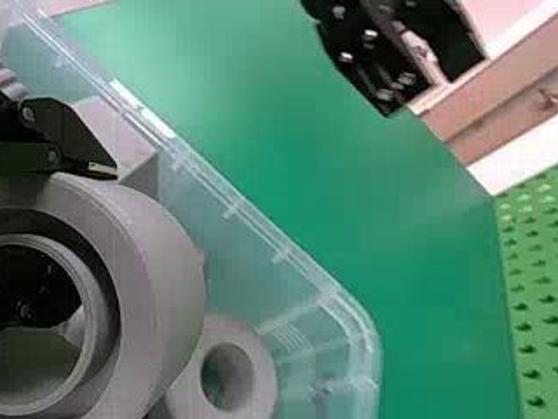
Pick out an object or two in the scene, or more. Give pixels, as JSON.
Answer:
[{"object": "gray ring", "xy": [168, 280]}]

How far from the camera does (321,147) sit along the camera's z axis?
0.66m

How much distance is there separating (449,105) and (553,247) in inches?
57.49

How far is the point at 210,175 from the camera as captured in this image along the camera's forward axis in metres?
0.25

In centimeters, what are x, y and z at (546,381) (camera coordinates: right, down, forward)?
(43.9, 28.3, 62.2)

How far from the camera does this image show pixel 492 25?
77.50 inches

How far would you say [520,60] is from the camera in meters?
1.73

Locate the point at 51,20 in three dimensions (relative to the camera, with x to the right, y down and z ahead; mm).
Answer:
(-142, -118, 230)

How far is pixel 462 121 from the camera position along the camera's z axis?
5.908ft

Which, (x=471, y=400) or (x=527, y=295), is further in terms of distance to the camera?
(x=527, y=295)

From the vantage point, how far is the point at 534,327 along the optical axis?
706 mm

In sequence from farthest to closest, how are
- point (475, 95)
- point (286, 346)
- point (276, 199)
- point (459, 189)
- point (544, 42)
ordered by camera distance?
1. point (475, 95)
2. point (544, 42)
3. point (459, 189)
4. point (276, 199)
5. point (286, 346)

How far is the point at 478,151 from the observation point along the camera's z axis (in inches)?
59.84

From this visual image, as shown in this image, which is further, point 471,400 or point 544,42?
point 544,42

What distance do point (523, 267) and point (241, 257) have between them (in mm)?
780

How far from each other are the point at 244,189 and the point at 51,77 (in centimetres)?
28.7

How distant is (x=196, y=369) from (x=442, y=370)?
42.6 centimetres

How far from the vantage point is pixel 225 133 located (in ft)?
1.75
